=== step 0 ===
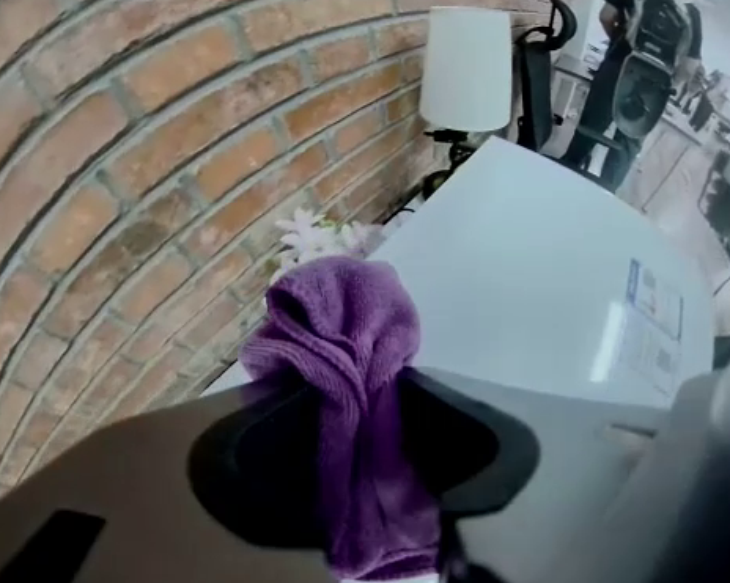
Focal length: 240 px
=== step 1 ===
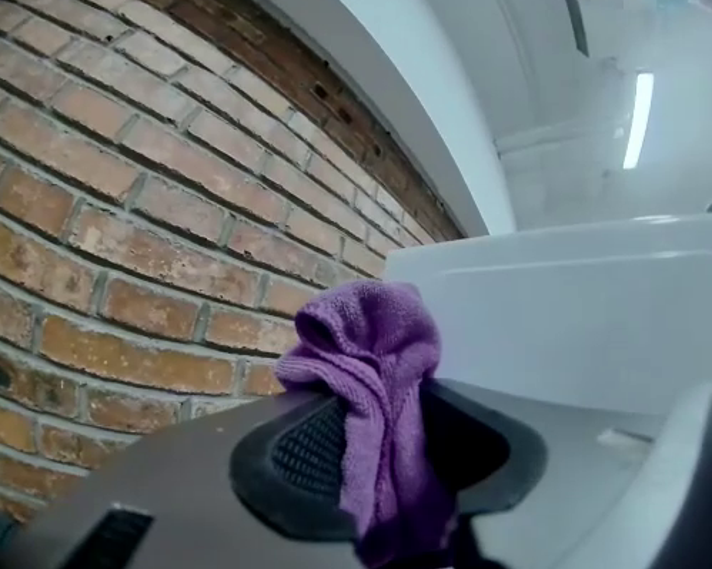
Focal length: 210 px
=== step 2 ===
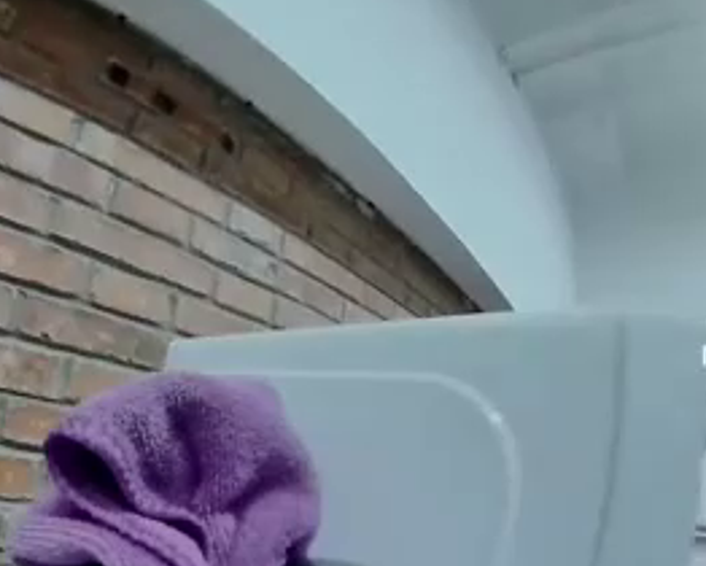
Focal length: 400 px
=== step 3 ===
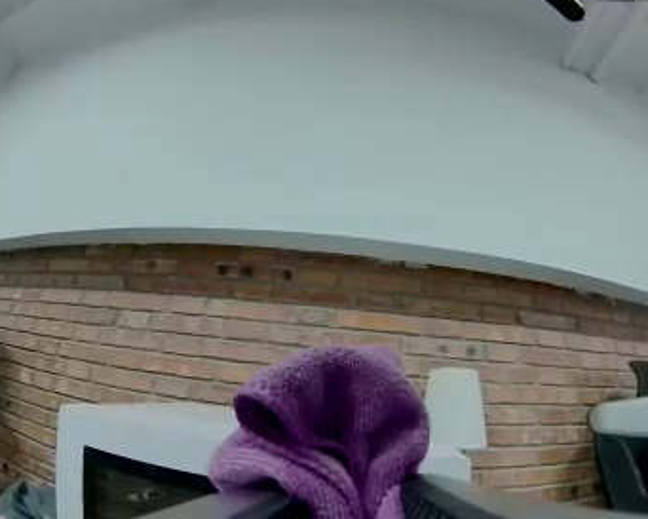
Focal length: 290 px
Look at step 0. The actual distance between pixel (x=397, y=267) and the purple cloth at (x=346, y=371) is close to 91 mm.
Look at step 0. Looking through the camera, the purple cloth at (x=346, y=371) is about 87 mm away.
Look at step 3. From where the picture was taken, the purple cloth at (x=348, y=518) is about 72 mm away.
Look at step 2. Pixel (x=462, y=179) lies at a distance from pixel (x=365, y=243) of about 334 mm.
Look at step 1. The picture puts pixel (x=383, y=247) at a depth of 489 mm.
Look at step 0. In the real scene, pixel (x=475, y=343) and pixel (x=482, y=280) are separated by 42 mm, point to point.
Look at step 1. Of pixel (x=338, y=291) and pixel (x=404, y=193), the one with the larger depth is pixel (x=404, y=193).
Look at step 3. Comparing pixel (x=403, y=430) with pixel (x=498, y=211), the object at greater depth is pixel (x=498, y=211).
